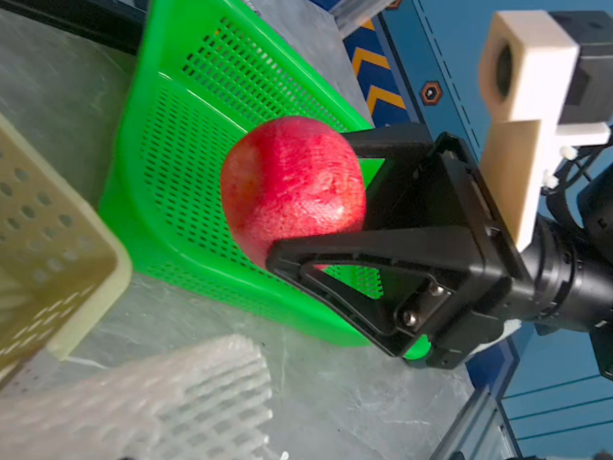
[INFO] depth of the bare red apple at pixel 292,185: 17.1 centimeters
